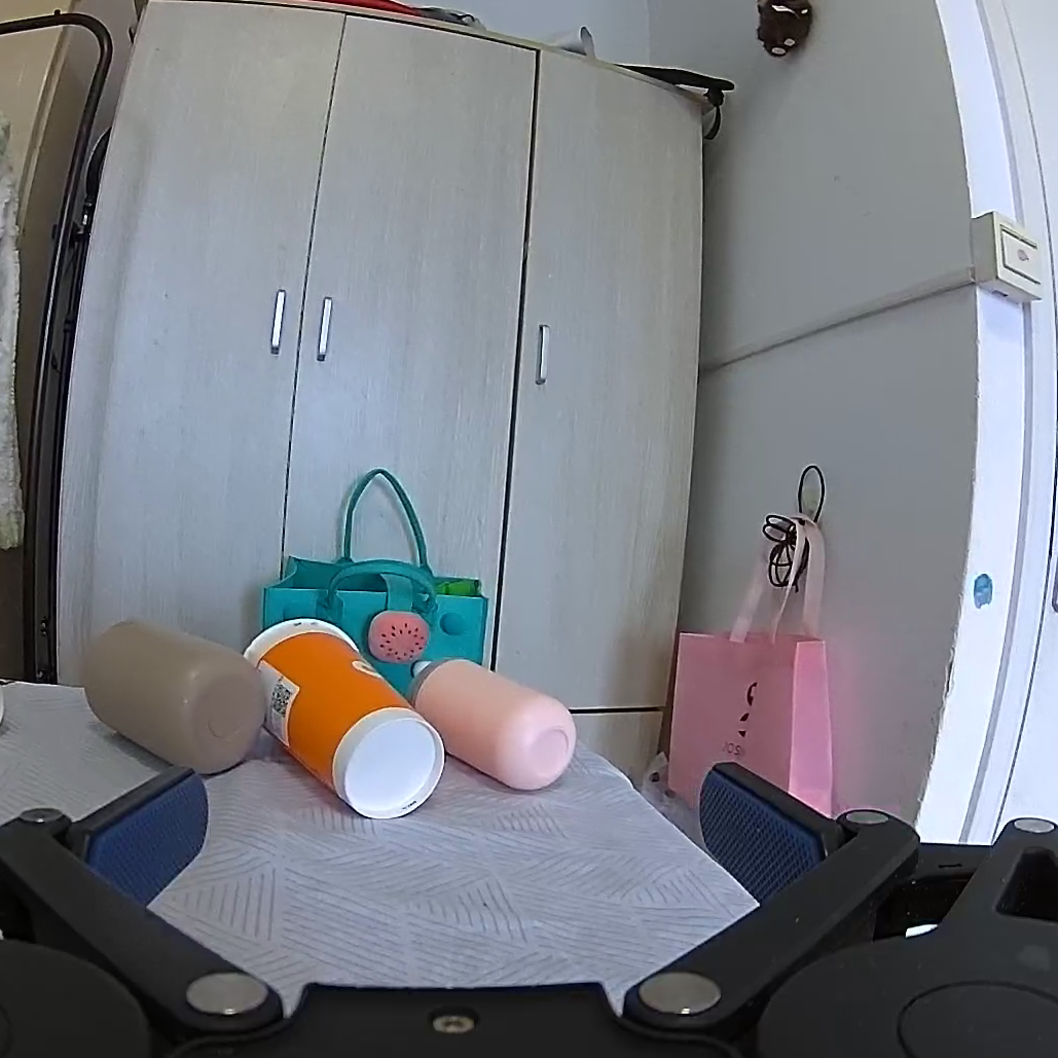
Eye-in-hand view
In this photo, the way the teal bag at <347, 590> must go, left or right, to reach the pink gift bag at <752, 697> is right.
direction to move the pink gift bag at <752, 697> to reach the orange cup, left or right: left
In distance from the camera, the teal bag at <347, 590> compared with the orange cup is farther.
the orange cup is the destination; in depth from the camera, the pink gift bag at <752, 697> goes closer
